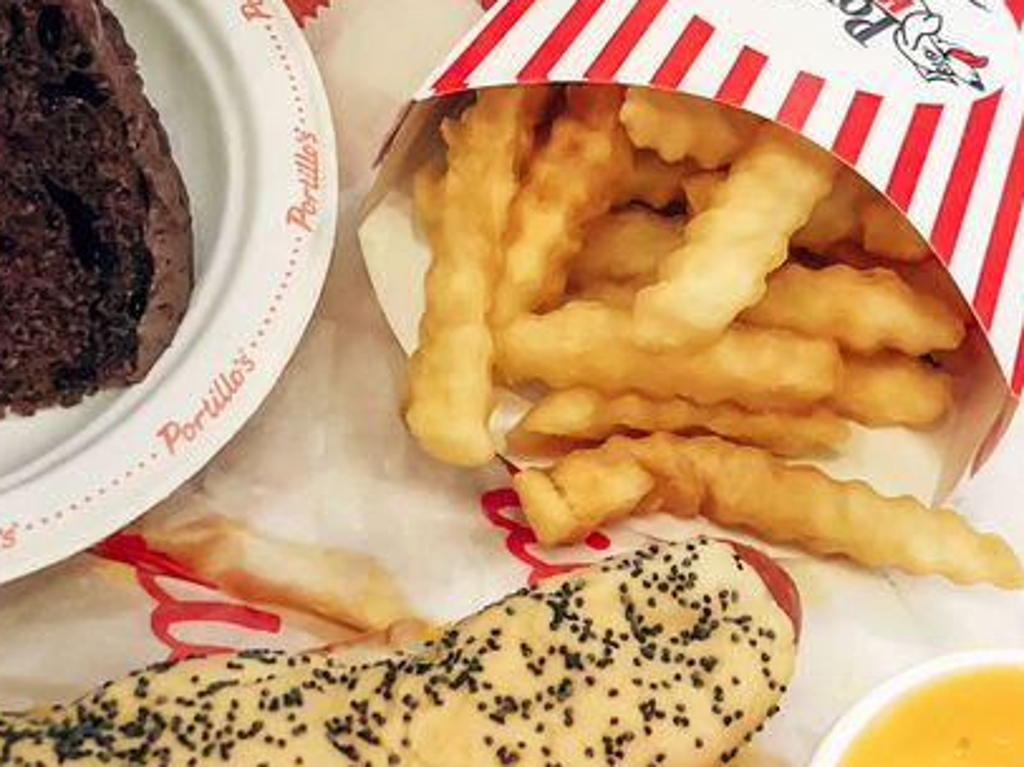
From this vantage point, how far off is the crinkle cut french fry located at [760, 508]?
36cm
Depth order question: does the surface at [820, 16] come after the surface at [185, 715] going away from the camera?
Yes
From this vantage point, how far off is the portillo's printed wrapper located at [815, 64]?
36cm
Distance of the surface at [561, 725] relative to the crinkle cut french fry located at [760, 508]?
5cm
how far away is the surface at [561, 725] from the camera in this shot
32cm
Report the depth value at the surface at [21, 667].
34cm
